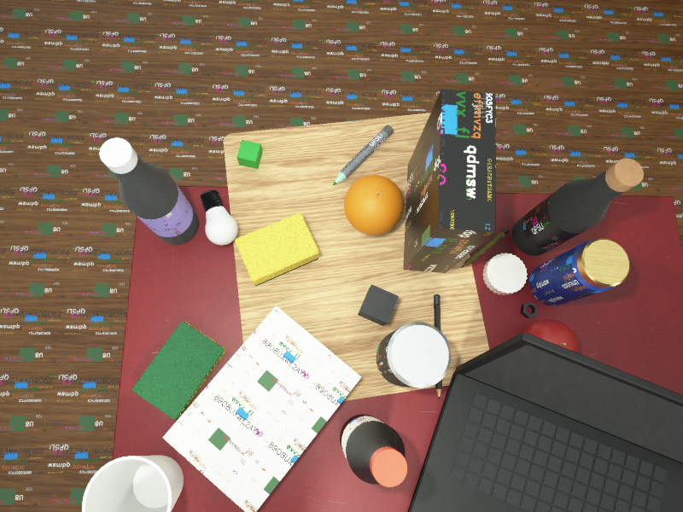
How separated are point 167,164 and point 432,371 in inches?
54.91

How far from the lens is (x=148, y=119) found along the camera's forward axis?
174.0 centimetres

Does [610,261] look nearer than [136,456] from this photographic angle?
No

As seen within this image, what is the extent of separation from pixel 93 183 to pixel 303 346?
132.3cm

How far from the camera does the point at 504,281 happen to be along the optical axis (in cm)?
70.0

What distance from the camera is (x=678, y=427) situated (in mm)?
542

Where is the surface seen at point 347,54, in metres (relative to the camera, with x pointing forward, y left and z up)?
(1.846, -0.023, 0.732)

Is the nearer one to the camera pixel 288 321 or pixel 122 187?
pixel 122 187

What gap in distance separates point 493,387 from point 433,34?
1.579 metres

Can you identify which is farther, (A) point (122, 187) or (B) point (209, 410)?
(B) point (209, 410)

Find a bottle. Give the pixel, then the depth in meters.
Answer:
[574,208], 0.581 meters

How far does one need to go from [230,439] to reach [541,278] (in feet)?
1.474

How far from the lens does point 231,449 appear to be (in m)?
0.621

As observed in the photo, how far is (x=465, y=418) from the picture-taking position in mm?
657

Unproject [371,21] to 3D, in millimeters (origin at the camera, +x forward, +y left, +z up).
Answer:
(1885, -112, 868)

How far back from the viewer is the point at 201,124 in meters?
1.747

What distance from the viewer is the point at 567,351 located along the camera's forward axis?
0.485 m

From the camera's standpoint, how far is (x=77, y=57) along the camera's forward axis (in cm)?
178.0

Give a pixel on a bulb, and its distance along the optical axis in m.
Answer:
[218, 219], 0.669 m
